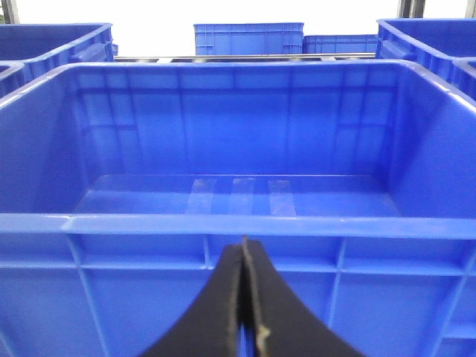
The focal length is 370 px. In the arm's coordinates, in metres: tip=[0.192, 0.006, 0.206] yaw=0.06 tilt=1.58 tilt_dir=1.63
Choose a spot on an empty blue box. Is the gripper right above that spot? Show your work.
Empty blue box: at (238, 222)
Where the gripper would land: (247, 323)
Gap right in the image ≈ -0.003 m
Gap up in the image ≈ 0.065 m
Image right, in the arm's axes = (cos(yaw), sin(yaw)) = (cos(0.06), sin(0.06)) = (0.998, 0.060)
Image up, in the arm's axes = (-sin(yaw), cos(yaw)) = (-0.060, 0.998)
Move = gap right × image right + gap up × image up = -0.003 × (0.998, 0.060) + 0.065 × (-0.060, 0.998) = (-0.007, 0.065) m
Target = tip + move = (0.192, 0.006) + (-0.007, 0.065) = (0.185, 0.071) m
Distance to move = √((-0.007)² + 0.065²) = 0.065 m
Lined up (within 0.02 m)? 0.065 ≥ 0.02, so no
